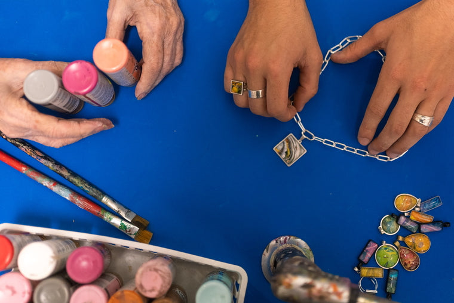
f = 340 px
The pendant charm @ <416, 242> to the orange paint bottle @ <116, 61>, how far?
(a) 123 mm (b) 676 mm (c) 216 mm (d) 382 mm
(d) 382 mm
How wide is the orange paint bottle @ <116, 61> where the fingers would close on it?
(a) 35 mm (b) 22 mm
(a) 35 mm
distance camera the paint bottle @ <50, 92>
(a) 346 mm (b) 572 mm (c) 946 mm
(a) 346 mm
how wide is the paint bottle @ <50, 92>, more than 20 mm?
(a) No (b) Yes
(b) Yes
